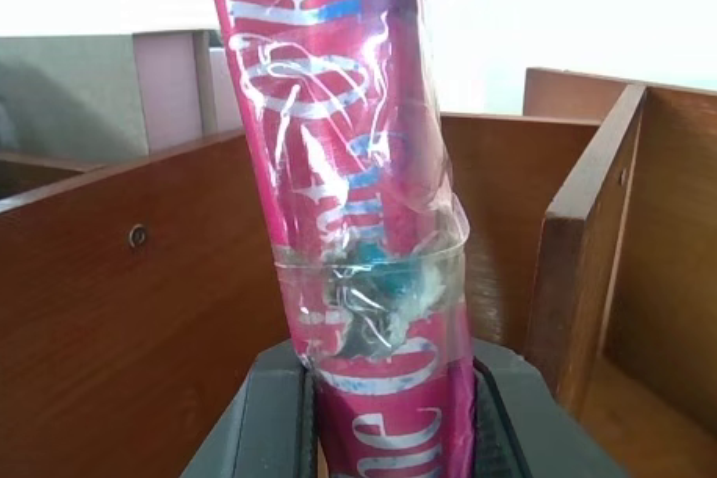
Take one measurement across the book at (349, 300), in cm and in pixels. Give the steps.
Real size ≈ 2.2 cm
Endpoints: (287, 313), (463, 279)
Size in pixels = √((463 − 287)² + (313 − 279)²) = 179 px
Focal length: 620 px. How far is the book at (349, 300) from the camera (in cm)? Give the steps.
Distance from the camera = focal length × real size ÷ size in pixels = 620 × 2.2 ÷ 179 = 7.6 cm
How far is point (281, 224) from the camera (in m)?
0.074
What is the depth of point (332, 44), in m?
0.064
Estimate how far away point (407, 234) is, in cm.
7.0
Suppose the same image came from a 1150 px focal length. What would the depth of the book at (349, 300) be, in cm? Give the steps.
Distance from the camera = focal length × real size ÷ size in pixels = 1150 × 2.2 ÷ 179 = 14.1 cm
